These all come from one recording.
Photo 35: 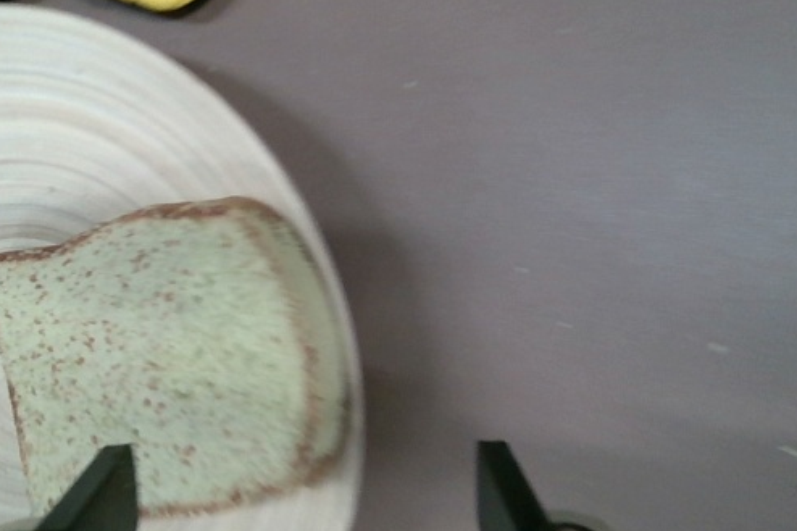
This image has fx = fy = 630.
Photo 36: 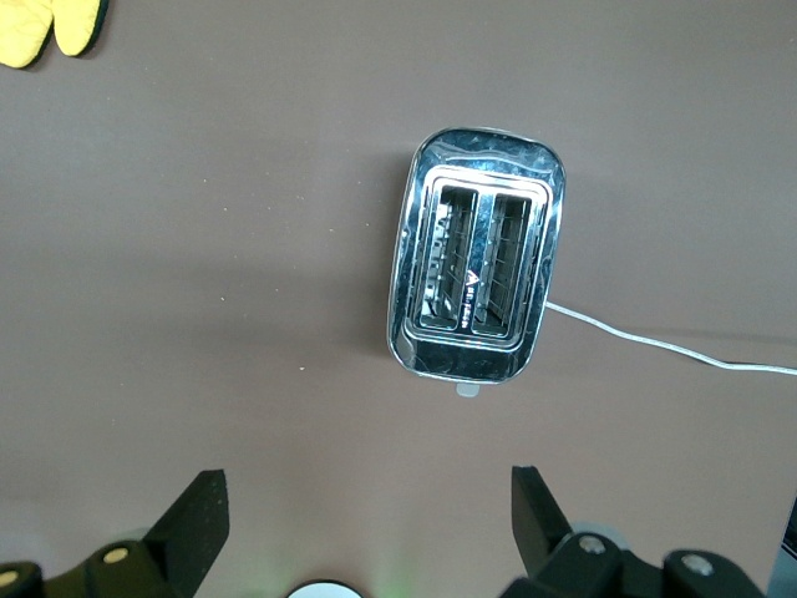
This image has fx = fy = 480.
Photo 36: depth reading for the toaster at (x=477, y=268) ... 46.0 cm
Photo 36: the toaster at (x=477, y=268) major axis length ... 24.1 cm
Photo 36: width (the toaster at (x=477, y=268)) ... 15.2 cm
